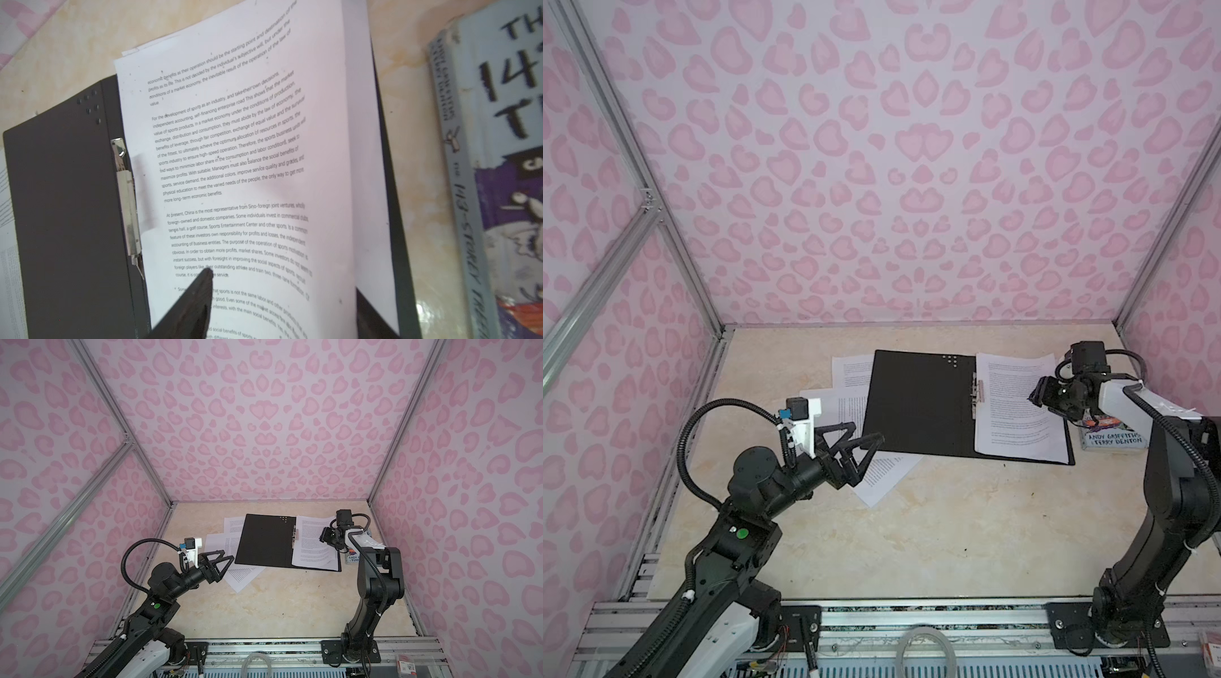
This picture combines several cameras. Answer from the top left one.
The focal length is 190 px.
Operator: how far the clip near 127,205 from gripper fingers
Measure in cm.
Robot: 14.1
